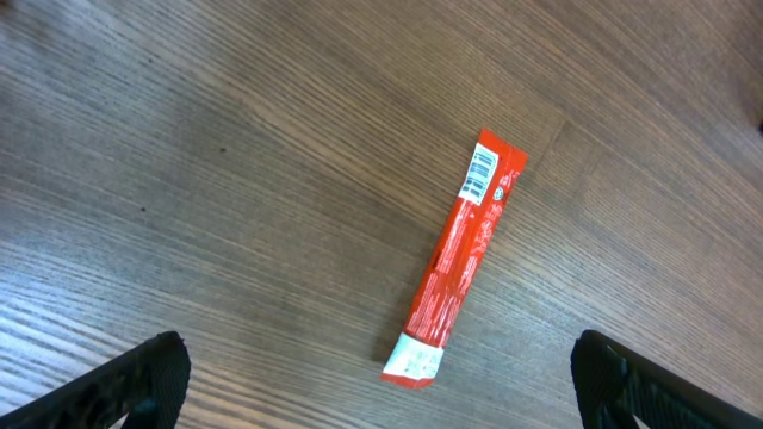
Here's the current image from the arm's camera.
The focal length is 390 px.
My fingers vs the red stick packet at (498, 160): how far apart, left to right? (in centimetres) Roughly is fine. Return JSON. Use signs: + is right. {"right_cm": 7}
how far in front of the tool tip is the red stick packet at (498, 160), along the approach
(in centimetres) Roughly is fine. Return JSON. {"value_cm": 15}
